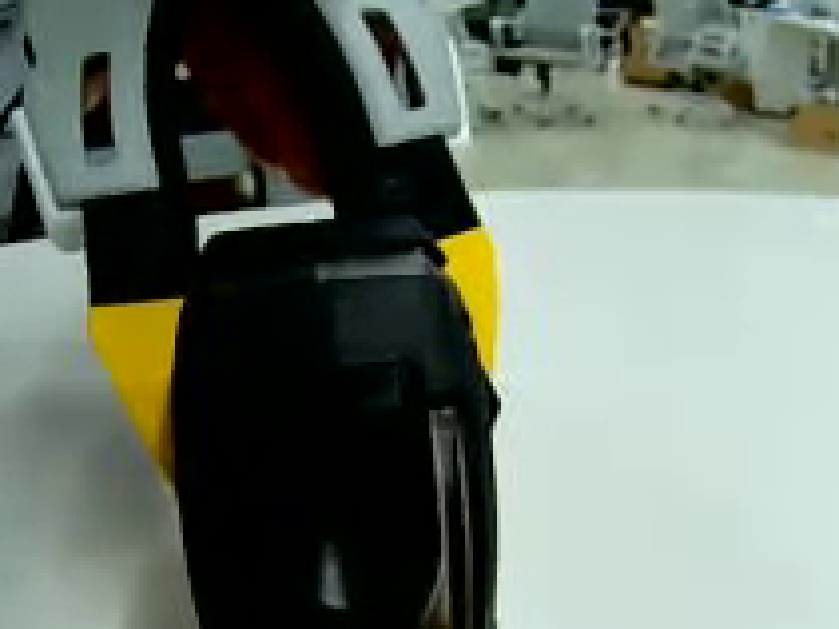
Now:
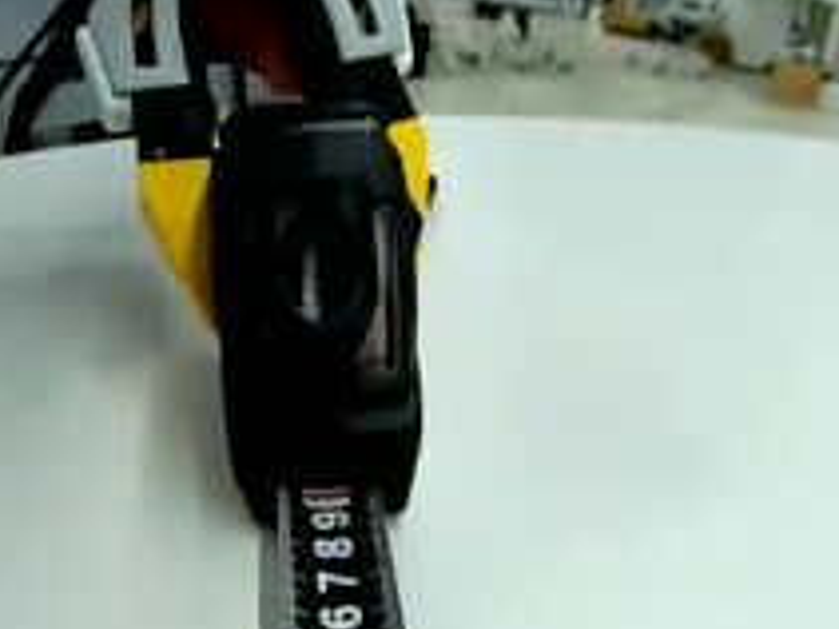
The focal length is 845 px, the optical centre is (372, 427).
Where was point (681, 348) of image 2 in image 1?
[792, 497]
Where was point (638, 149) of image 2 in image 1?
[699, 224]
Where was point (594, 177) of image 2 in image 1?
[657, 262]
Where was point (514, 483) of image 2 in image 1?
out of view
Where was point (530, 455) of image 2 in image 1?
out of view
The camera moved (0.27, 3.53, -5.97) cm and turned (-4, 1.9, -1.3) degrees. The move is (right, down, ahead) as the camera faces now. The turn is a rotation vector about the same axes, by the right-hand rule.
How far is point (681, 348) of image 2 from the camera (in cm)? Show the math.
In image 1: (792, 497)
Lens distortion: too large to triangulate
Depth ≈ 28.5 cm
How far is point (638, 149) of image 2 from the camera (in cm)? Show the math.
In image 1: (699, 224)
Lens distortion: too large to triangulate
Depth ≈ 48.5 cm
